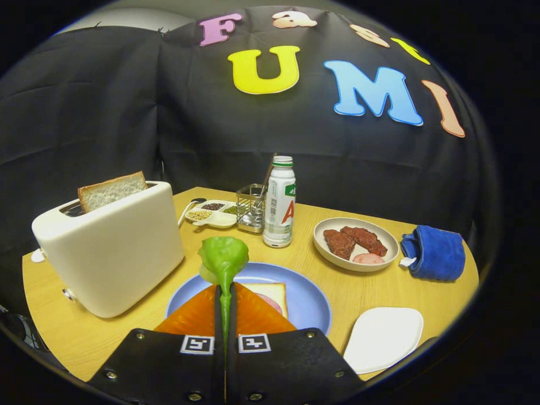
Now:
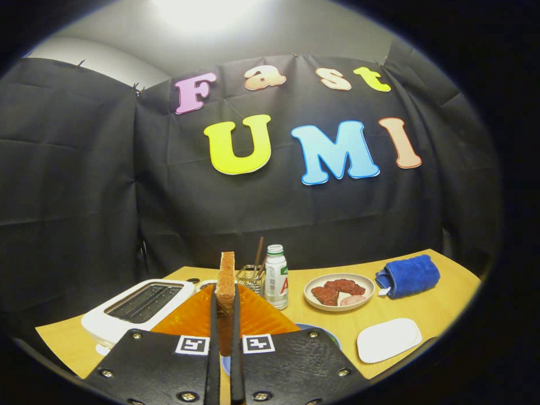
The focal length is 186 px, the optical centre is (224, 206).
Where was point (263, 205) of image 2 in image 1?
[287, 128]
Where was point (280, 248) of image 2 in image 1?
[289, 159]
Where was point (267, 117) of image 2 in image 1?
[296, 48]
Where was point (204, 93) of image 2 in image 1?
[229, 29]
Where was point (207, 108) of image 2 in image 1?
[232, 40]
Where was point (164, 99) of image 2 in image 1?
[189, 36]
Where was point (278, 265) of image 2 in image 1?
[284, 181]
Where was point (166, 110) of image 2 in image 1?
[190, 43]
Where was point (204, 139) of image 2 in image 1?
[227, 64]
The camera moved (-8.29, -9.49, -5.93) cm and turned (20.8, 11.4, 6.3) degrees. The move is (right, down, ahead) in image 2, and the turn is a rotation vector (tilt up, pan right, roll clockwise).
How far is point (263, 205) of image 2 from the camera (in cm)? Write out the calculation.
Same point in image 1: (287, 128)
Lens distortion: too large to triangulate
Depth by eye ≈ 72.3 cm
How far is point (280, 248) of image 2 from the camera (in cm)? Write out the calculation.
Same point in image 1: (289, 159)
Lens distortion: too large to triangulate
Depth by eye ≈ 39.3 cm
